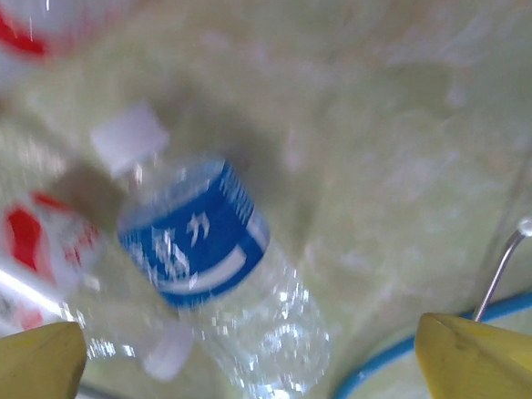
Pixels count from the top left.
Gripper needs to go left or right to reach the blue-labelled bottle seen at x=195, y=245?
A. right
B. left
B. left
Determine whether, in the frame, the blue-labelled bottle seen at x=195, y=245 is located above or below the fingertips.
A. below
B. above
B. above
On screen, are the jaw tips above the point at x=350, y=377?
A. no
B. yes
B. yes
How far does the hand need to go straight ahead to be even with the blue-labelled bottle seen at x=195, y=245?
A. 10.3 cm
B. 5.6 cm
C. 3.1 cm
B. 5.6 cm
